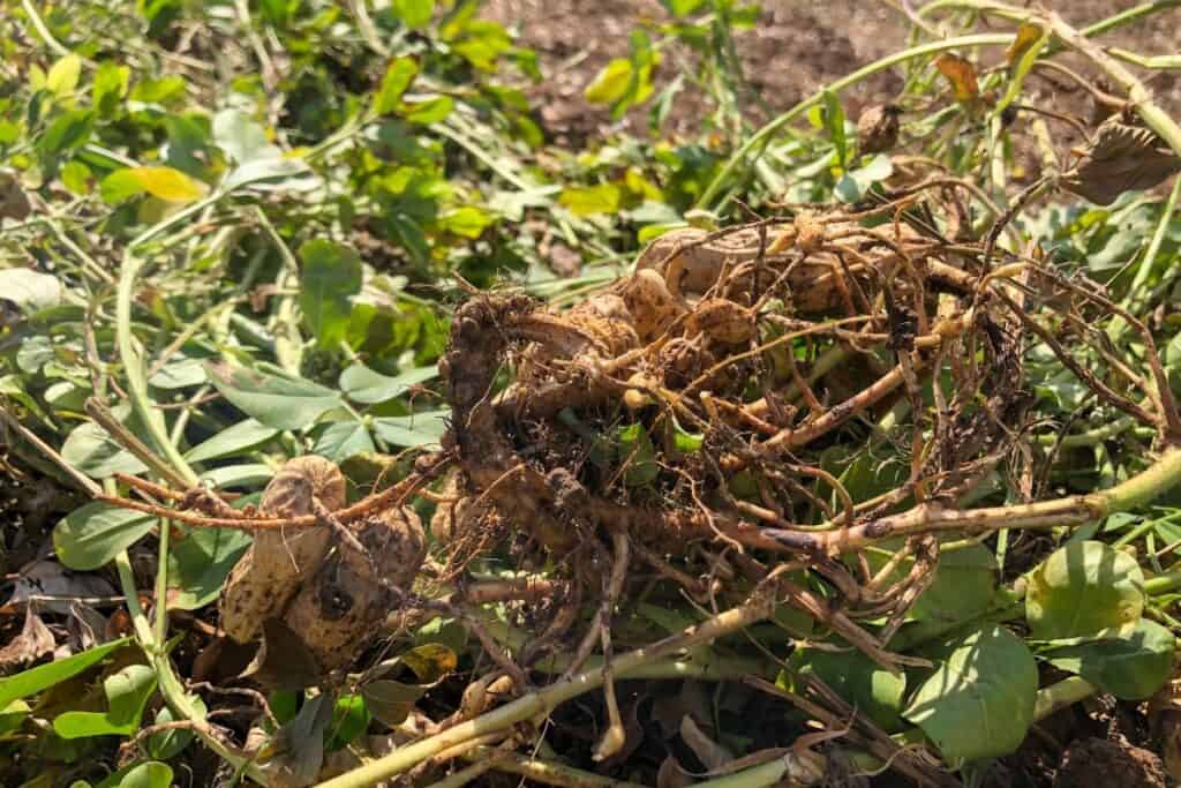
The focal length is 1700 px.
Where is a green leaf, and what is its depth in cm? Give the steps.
Pixel: (977, 696)
Opposite edges: (940, 752), (1016, 637)
Size in the image = sqrt((1016 - 940)**2 + (752 - 637)**2) = 138 px
Real size ~ 3.0 cm
Depth = focal length * real size / size in the image = 1700 * 3.0 / 138 = 37.0 cm
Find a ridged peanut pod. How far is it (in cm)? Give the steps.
Pixel: (283, 547)
Opposite edges: (235, 639), (325, 459)
Size in the image = sqrt((325 - 235)**2 + (639 - 459)**2) = 201 px
Real size ~ 4.5 cm
Depth = focal length * real size / size in the image = 1700 * 4.5 / 201 = 38.1 cm
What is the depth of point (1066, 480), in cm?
45.5
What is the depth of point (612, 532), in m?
0.38
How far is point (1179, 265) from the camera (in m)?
0.46
